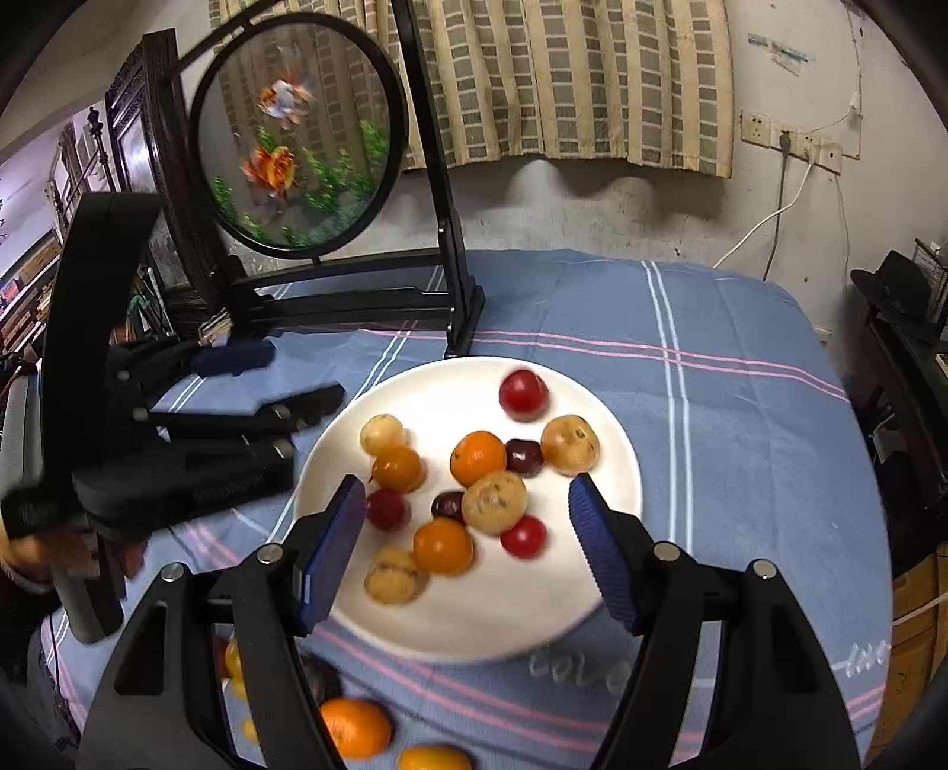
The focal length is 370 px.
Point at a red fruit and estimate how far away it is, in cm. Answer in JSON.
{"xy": [523, 395], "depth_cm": 28.3}
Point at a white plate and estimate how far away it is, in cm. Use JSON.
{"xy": [620, 472], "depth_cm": 24.0}
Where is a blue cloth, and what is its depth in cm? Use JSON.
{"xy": [741, 415], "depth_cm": 25.6}
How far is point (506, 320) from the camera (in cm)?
41.4
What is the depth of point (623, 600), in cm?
6.8
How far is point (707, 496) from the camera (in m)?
0.221
